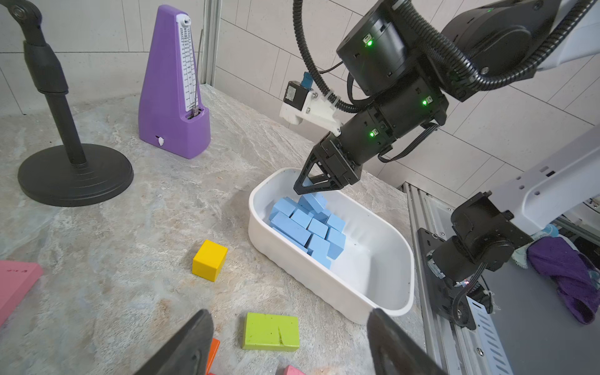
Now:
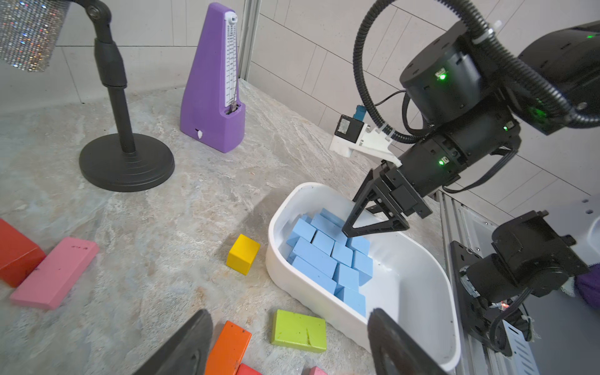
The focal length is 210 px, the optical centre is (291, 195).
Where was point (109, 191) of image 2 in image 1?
[56, 207]
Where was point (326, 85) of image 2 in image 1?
hidden
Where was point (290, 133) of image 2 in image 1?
[259, 136]
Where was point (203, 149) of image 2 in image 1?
[166, 156]
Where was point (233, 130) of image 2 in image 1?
[197, 135]
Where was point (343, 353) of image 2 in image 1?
[318, 348]
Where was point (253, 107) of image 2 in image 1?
[220, 112]
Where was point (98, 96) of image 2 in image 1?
[43, 106]
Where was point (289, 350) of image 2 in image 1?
[262, 352]
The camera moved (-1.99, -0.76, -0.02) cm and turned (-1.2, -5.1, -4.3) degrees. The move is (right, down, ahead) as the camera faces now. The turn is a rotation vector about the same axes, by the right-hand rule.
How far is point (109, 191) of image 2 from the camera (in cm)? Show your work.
Same point in image 1: (56, 207)
Lens distortion: small
With the camera's turn undone = (56, 207) rotated by (1.2, 5.1, 4.3) degrees = (94, 186)
Disparity in x = 94 - 109 = -15 px
Pixels from centre = 94 - 291 = -197 px
Depth = (focal length * move right - pixels from centre * move ahead) / disparity = (210 * (-1.99) - (-197) * (-0.02)) / (-15) = (-417.9 - 3.94) / (-15) = -421.84 / (-15) = 28.1 cm
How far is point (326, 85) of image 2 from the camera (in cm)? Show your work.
Same point in image 1: hidden, so can't triangulate
Depth: about 59.7 cm
